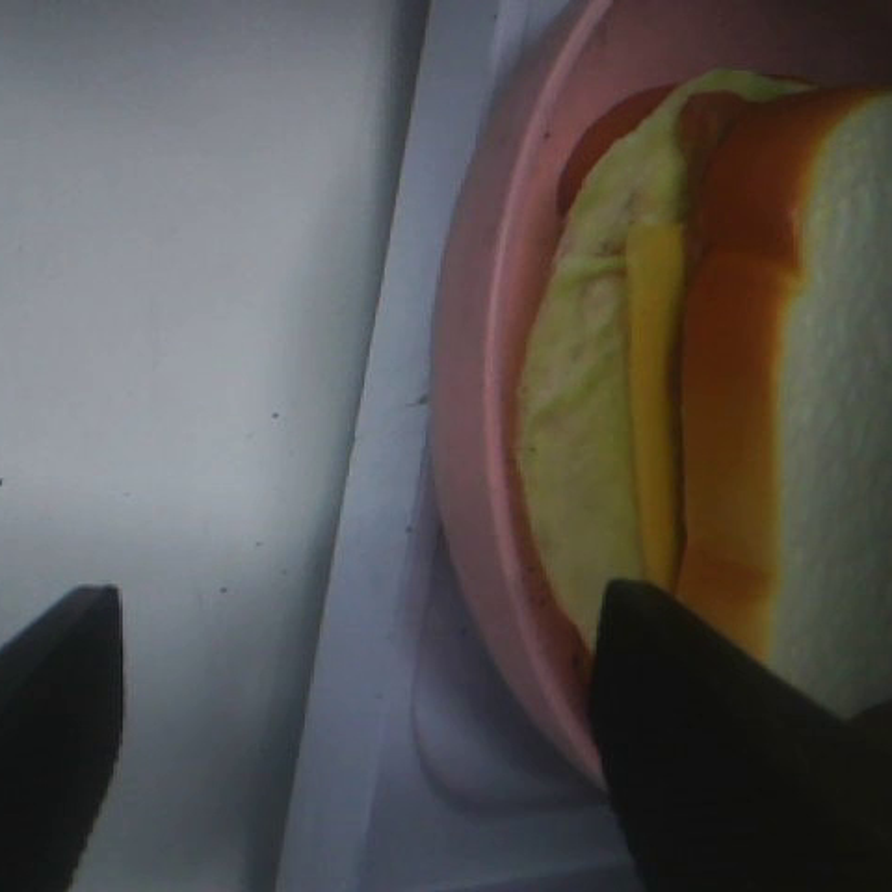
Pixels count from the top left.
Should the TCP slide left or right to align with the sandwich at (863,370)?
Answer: Going by the photo, right.
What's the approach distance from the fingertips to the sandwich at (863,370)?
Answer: The sandwich at (863,370): 5.9 cm.
